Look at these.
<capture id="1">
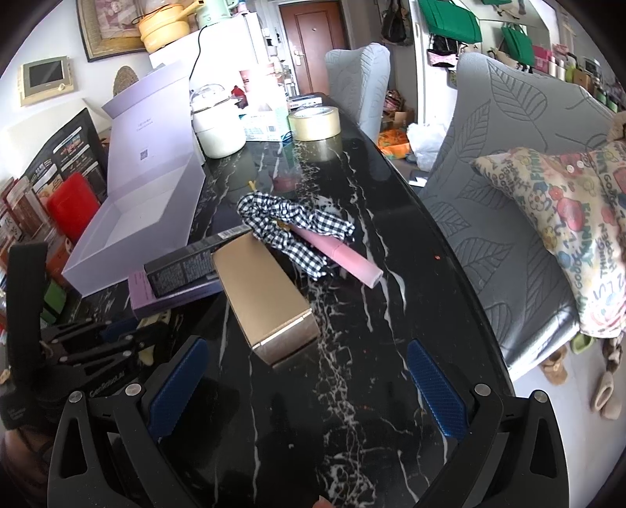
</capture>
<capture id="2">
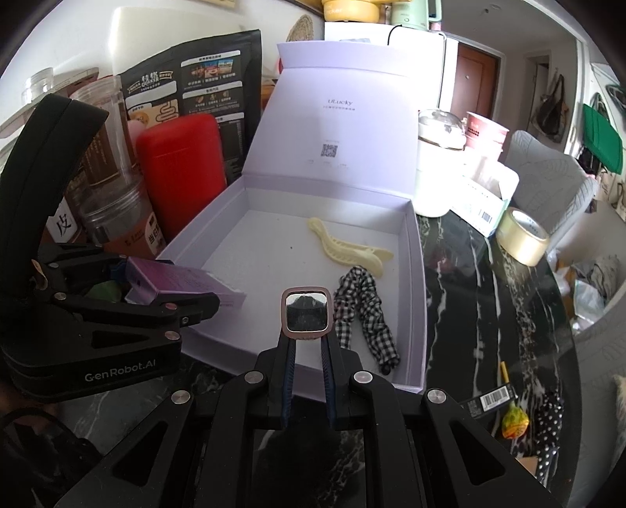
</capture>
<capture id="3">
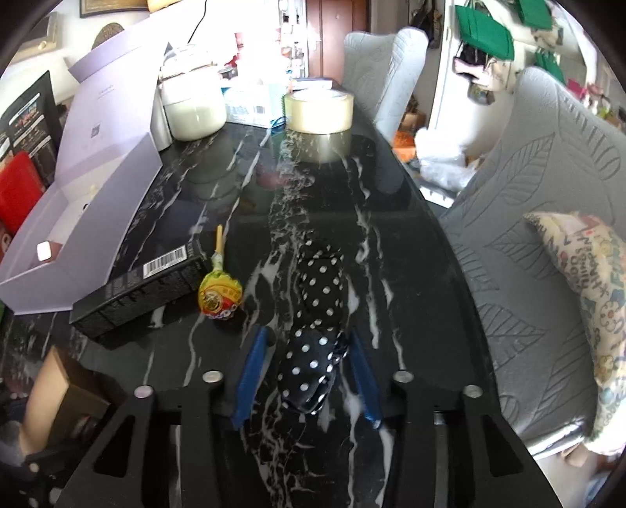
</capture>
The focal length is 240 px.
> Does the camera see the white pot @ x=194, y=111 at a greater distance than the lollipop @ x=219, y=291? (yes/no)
yes
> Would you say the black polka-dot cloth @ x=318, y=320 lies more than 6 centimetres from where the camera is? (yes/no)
yes
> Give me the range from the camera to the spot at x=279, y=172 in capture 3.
roughly 23.6 centimetres
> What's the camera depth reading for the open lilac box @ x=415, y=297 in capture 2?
roughly 17.9 centimetres
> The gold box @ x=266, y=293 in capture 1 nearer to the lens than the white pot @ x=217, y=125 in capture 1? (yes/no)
yes
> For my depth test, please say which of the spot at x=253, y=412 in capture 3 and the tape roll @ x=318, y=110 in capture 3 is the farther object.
the tape roll @ x=318, y=110 in capture 3
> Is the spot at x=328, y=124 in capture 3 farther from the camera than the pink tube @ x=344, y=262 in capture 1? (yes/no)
yes
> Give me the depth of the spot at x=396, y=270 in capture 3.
roughly 15.6 centimetres
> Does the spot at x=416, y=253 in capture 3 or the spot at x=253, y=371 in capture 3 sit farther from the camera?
the spot at x=416, y=253 in capture 3
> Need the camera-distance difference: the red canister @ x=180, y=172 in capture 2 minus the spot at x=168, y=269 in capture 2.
roughly 5.4 centimetres
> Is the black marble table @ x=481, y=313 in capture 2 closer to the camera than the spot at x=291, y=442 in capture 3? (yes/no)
no
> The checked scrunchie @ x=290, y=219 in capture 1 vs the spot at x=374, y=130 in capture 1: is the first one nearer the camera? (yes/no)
yes
